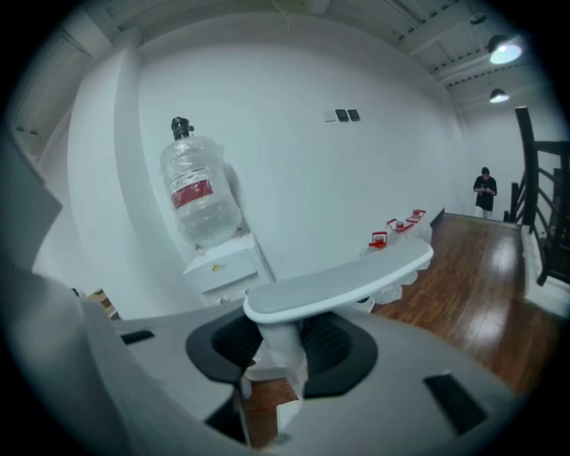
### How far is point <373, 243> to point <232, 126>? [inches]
43.6

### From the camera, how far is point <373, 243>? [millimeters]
762

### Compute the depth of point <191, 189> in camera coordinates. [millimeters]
417

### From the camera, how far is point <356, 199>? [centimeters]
86.5

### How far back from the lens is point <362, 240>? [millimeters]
929

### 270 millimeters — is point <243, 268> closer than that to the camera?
no

